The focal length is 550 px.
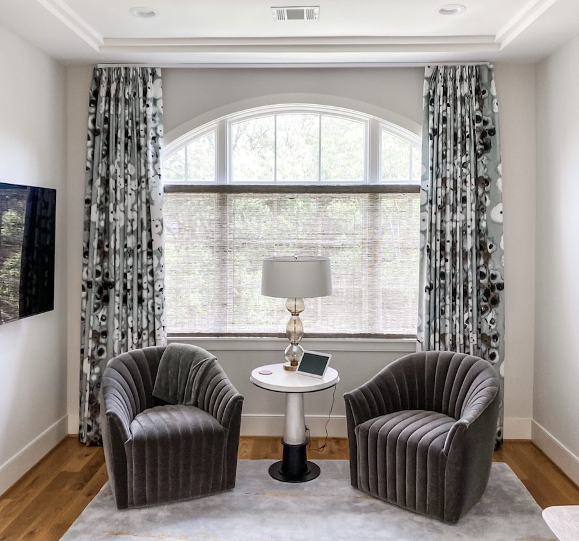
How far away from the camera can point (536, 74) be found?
150 inches

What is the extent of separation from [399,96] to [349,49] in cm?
57

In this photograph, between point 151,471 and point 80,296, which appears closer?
point 151,471

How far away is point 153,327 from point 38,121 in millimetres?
1544

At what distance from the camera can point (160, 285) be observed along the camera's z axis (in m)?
3.86

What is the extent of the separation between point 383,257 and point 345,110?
1.10 metres

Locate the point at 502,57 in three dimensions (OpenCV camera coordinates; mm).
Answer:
(1427, -1425, 3662)

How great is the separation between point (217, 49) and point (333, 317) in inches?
79.2

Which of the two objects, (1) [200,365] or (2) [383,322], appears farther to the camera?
(2) [383,322]

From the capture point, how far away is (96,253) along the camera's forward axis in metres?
3.82

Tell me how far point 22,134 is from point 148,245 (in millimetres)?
1048

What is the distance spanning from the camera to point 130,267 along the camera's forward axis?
3836mm

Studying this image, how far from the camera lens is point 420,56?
360cm

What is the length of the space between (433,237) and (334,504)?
6.12 ft

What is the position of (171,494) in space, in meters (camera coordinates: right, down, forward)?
(-0.64, 1.21, 2.97)

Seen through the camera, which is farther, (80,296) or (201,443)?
(80,296)

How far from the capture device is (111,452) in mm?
2869

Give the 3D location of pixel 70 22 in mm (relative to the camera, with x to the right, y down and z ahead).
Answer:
(-1243, -1405, 3104)

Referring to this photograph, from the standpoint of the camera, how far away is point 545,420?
3766mm

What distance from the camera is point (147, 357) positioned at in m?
3.49

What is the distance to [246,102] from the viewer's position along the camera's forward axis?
392cm
